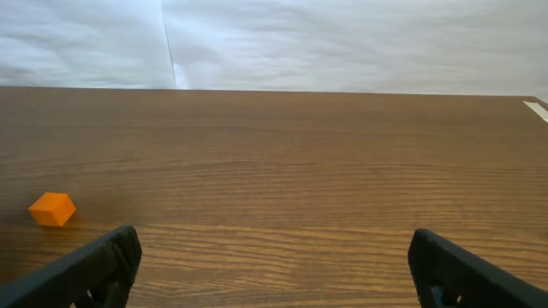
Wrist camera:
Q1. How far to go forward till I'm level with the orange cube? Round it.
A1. approx. 13 centimeters

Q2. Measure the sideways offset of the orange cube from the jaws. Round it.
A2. left 25 centimeters

